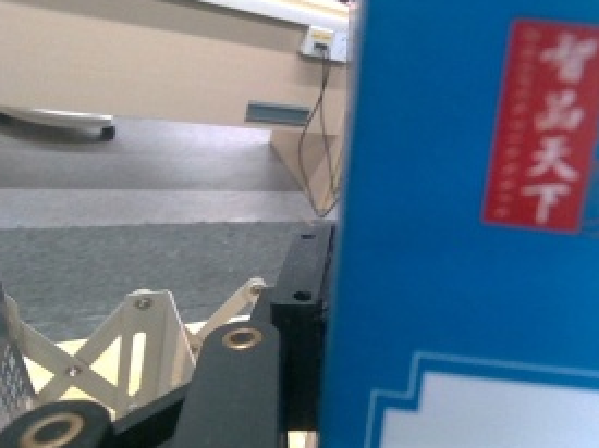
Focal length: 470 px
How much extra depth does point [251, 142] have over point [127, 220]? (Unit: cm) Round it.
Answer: 67
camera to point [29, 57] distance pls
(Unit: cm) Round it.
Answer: 125
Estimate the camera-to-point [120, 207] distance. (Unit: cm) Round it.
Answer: 162
